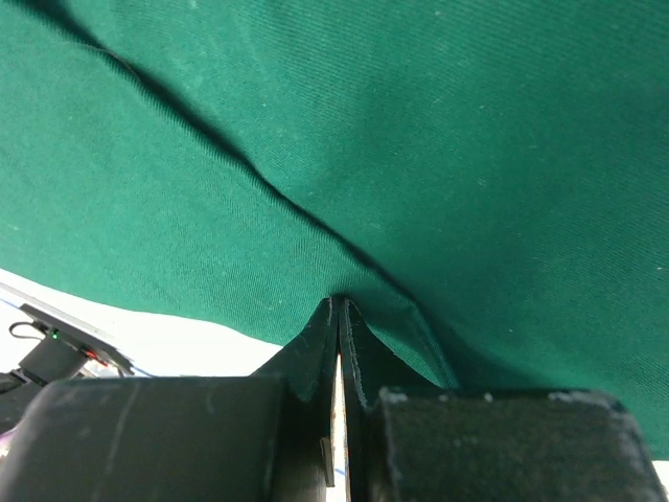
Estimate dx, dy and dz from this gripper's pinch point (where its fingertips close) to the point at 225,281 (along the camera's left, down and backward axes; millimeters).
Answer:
(45, -8, -11)

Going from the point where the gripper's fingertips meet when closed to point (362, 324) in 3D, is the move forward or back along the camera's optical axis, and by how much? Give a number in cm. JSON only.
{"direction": "back", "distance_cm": 3.6}

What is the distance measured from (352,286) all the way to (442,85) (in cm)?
7.1

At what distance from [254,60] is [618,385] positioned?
12.3 centimetres

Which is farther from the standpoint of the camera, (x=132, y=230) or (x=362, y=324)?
(x=132, y=230)

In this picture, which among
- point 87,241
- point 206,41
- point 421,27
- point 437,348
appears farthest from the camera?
point 87,241

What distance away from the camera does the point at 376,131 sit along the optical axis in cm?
8.6

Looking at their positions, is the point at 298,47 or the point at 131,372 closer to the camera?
the point at 298,47

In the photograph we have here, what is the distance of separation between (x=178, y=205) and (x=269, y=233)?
0.110 ft

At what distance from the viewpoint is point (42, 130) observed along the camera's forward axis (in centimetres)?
12.7

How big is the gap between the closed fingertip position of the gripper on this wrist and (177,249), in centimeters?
6.5

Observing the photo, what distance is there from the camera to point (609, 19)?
0.056 m

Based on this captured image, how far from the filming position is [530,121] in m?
0.070

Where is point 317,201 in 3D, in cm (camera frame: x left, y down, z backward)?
(0.7, -1.5, -11.1)

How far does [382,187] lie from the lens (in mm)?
98

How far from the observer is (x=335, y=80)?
0.081 m

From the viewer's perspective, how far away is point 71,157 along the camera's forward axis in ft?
0.436

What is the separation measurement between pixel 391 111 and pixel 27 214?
0.538 ft

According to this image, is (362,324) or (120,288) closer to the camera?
(362,324)

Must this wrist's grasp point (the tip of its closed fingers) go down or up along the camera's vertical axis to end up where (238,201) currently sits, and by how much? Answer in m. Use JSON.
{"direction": "up", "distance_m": 0.035}

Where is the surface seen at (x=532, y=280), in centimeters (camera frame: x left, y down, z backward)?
(-4.5, 0.6, -9.8)

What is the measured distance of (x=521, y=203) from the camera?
0.273 feet

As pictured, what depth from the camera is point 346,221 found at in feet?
0.369

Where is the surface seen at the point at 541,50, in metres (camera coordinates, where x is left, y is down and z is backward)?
(-0.030, -0.031, -0.062)

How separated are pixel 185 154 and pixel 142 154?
0.056 ft

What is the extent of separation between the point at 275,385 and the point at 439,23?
61mm

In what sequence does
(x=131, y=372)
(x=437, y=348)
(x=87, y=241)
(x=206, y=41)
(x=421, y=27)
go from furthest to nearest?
(x=131, y=372) > (x=87, y=241) > (x=437, y=348) > (x=206, y=41) > (x=421, y=27)
